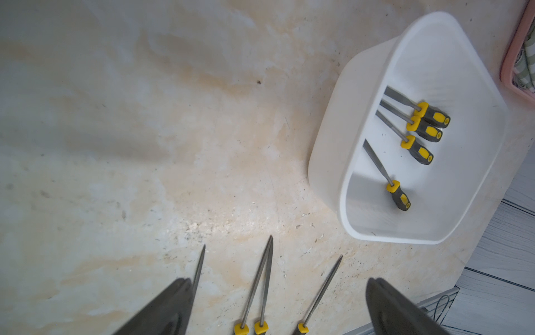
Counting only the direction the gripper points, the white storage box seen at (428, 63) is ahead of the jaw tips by 130 millimetres.
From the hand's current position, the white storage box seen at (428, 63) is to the right.
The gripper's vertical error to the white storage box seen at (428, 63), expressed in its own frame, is 95 millimetres up.
